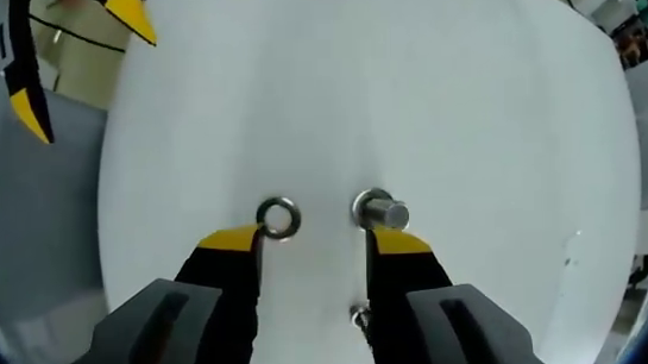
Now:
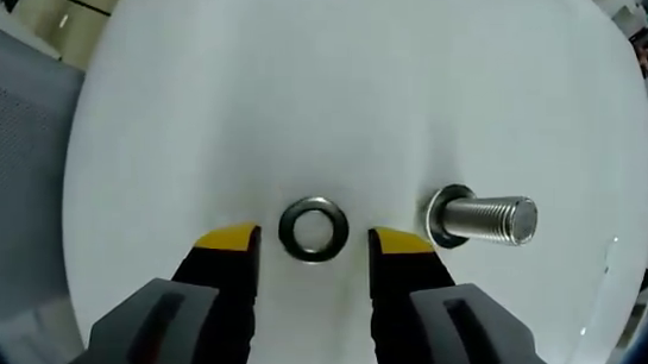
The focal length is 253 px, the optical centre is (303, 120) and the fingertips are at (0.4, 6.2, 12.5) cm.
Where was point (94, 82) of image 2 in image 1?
[116, 119]
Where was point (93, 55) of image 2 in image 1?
[113, 96]
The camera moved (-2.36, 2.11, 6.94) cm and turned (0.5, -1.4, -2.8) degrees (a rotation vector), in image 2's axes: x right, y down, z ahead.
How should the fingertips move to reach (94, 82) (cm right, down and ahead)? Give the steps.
In image 1: (116, 119)
Lens distortion: too large to triangulate
Depth by eye: about 14.8 cm
Right of the camera: about -16.6 cm
Down from the camera: about -3.0 cm
Offset = (right, down, depth) - fingertips = (-16.6, -3.0, 14.8) - (0.4, 6.2, 12.5) = (-17.0, -9.2, 2.3) cm
Between the fingers? no
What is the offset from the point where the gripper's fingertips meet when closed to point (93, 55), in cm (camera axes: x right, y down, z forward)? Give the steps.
In image 1: (113, 96)
Lens distortion: too large to triangulate
Depth by eye: about 15.6 cm
Right of the camera: about -18.2 cm
Down from the camera: about -5.6 cm
Offset = (right, down, depth) - fingertips = (-18.2, -5.6, 15.6) - (0.4, 6.2, 12.5) = (-18.6, -11.8, 3.1) cm
Between the fingers? no
